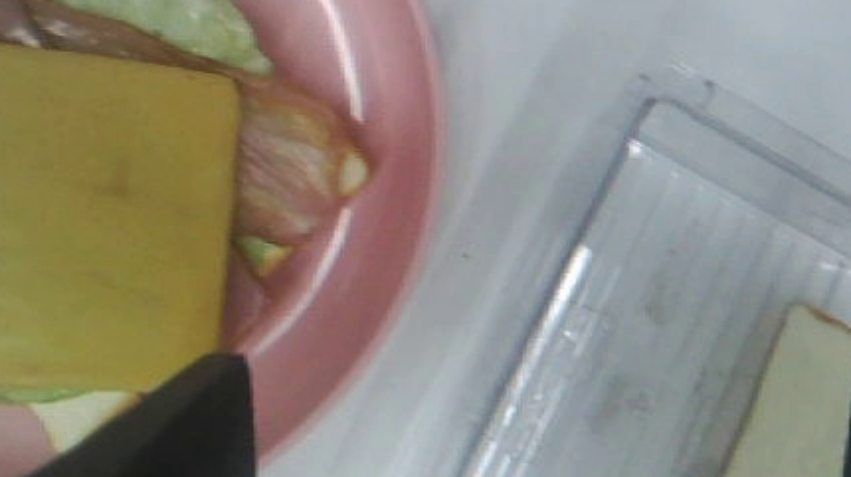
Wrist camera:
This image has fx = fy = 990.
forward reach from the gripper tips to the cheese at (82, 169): 12.3 cm
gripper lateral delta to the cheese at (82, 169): 11.1 cm to the left
